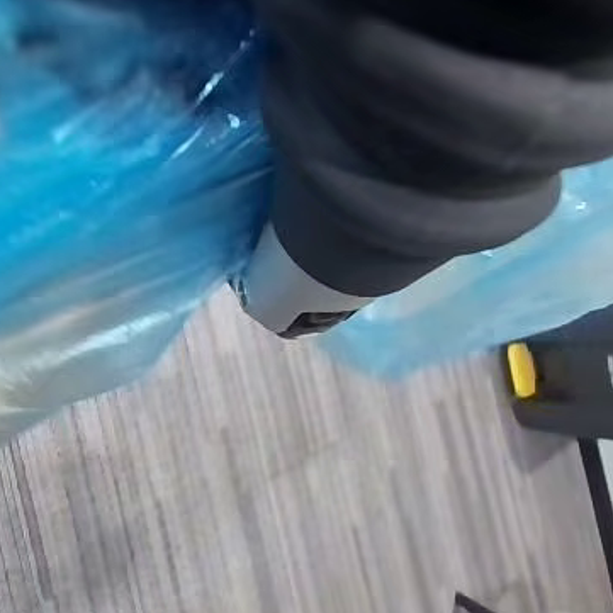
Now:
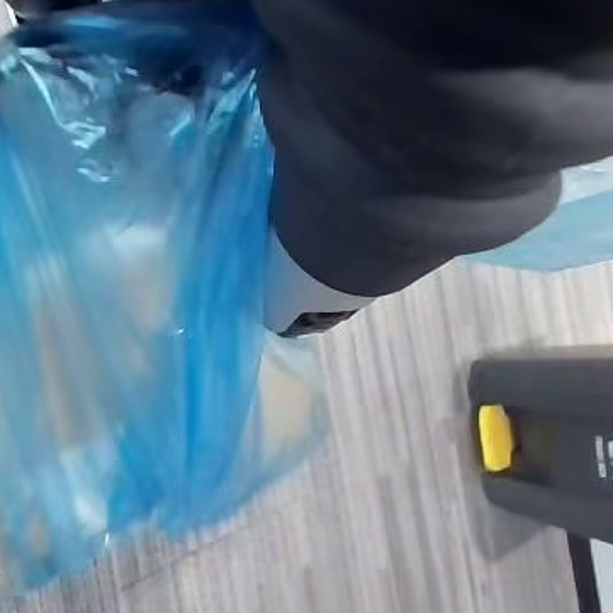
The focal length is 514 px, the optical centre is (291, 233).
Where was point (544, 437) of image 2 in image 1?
[565, 362]
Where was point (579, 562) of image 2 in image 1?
[594, 476]
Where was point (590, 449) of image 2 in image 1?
[603, 367]
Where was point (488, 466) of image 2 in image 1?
[518, 393]
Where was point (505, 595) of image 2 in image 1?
[537, 501]
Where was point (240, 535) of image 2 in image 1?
[345, 443]
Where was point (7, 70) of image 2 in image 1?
moved
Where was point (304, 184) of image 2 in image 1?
on the gripper
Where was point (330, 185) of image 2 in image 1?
on the gripper
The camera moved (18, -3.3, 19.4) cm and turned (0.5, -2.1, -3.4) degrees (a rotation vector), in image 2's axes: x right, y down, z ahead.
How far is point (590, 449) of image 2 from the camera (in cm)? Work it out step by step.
In image 1: (603, 367)
Lens distortion: small
Corrected for the turn = (603, 367) rotated by (-0.5, 2.1, 3.4) degrees = (621, 394)
Parallax in y = 394 - 449 = -55 px
Pixels from centre = 394 - 233 = 161 px
Depth = (focal length * move down - pixels from centre * move ahead) / parallax = (514 * (-3.3) - 161 * 19.4) / (-55) = (-1696.2 - 3123.4) / (-55) = -4819.6 / (-55) = 87.6 cm
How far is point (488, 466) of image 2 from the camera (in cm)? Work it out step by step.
In image 1: (518, 393)
Lens distortion: small
Corrected for the turn = (518, 393) rotated by (-0.5, 2.1, 3.4) degrees = (531, 415)
Parallax in y = 415 - 466 = -51 px
Pixels from centre = 415 - 233 = 182 px
Depth = (focal length * move down - pixels from centre * move ahead) / parallax = (514 * (-3.3) - 182 * 19.4) / (-51) = (-1696.2 - 3530.8) / (-51) = -5227 / (-51) = 102.5 cm
